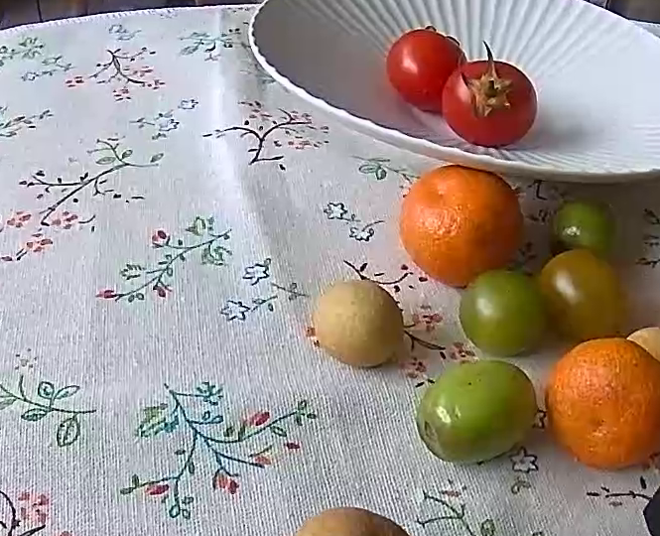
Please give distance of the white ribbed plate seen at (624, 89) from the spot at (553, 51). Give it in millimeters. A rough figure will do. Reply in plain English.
A straight line from the white ribbed plate seen at (624, 89) to the spot at (553, 51) would be 49 mm long.
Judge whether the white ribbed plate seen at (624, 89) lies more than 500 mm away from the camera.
No.
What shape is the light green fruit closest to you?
Oval, like an egg
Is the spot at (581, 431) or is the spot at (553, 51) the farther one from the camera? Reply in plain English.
Out of the spot at (581, 431) and the spot at (553, 51), the one further from the camera is the spot at (553, 51).
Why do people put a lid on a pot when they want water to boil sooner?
The lid traps heat and steam, so the water warms up faster.
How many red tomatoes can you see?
There are two red tomatoes.
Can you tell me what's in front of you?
Assorted small fruits in orange, green and tan lie on a white tablecloth with a printed branch-and-flower pattern, beside a white ribbed dish holding red tomatoes.
